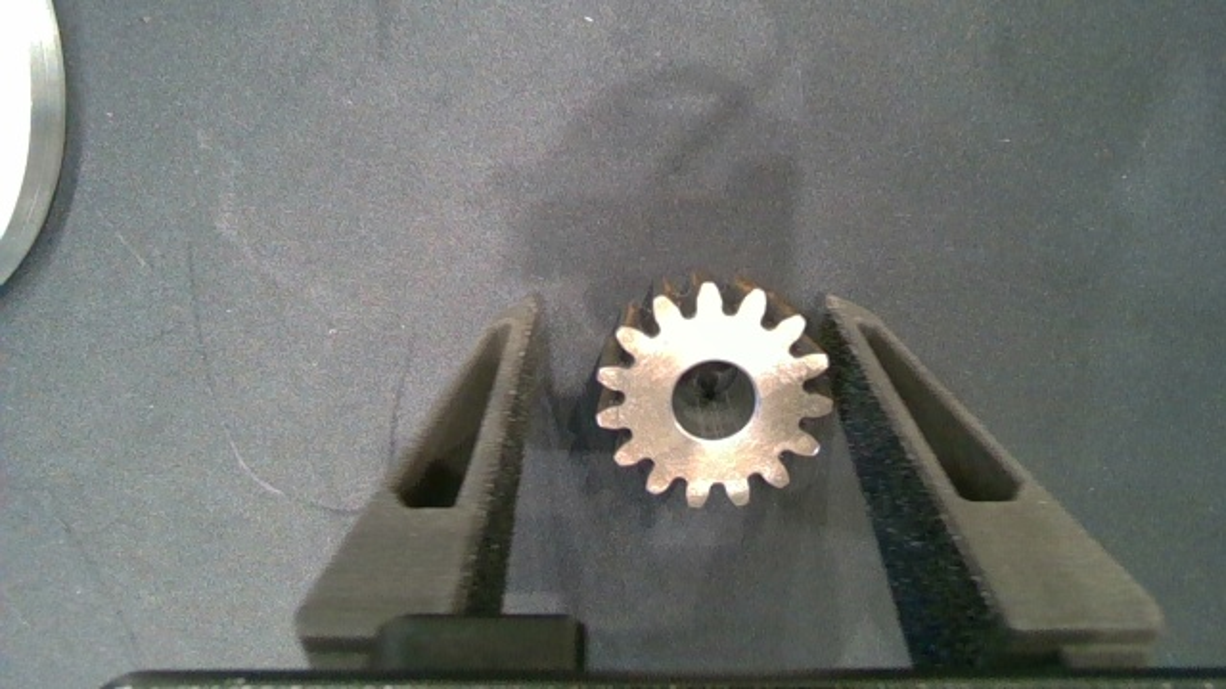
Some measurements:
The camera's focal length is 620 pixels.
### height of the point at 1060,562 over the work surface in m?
About 0.069 meters.

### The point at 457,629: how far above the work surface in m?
About 0.081 meters.

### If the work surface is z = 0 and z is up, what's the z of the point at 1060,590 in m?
About 0.072 meters.

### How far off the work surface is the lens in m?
About 0.132 meters.

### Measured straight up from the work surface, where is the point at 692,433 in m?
About 0.026 meters.

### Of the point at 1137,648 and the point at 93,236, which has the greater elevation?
The point at 1137,648.

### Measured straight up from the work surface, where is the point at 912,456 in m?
About 0.053 meters.

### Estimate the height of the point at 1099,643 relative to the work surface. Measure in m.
About 0.076 meters.

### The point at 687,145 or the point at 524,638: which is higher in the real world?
The point at 524,638.

